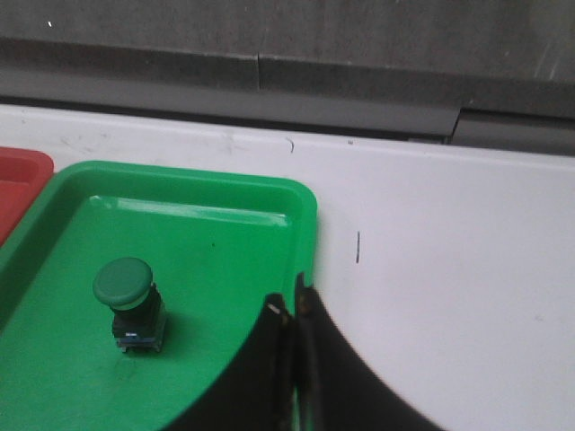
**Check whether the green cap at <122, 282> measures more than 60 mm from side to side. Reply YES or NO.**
NO

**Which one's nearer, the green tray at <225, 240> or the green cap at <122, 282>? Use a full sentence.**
The nearer to the camera, of the green tray at <225, 240> and the green cap at <122, 282>, is the green cap.

